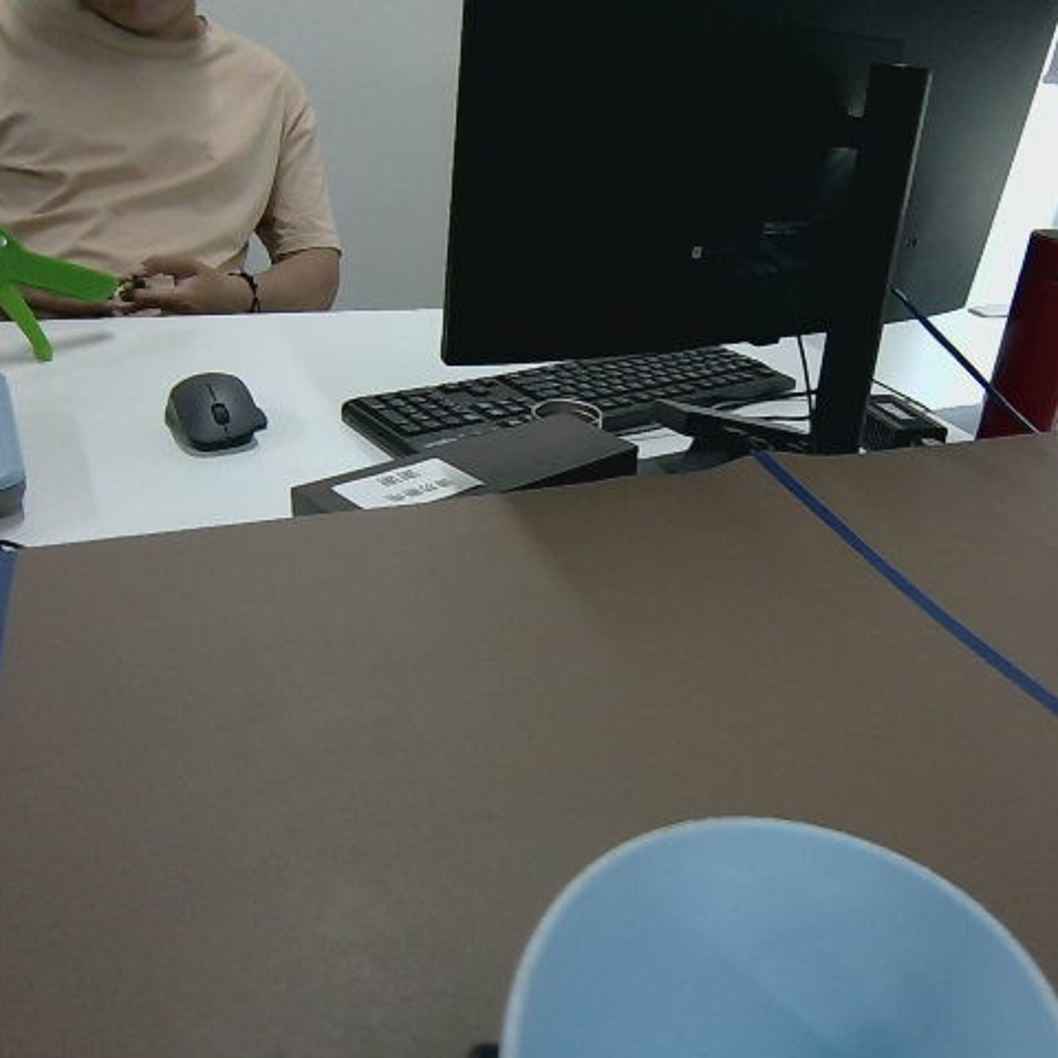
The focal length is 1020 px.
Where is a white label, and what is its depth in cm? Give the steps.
Pixel: (419, 483)
Edge pixels: (352, 500), (463, 472)
Span in the image = √((463 − 352)² + (500 − 472)²) = 114 px
Real span ≈ 6.1 cm
Distance = focal length × real span / span in the image = 1020 × 6.1 / 114 = 54.6 cm
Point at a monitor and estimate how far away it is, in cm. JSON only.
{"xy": [660, 155], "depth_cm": 66.6}
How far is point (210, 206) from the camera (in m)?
1.230
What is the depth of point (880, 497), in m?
0.573
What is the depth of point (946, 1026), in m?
0.176
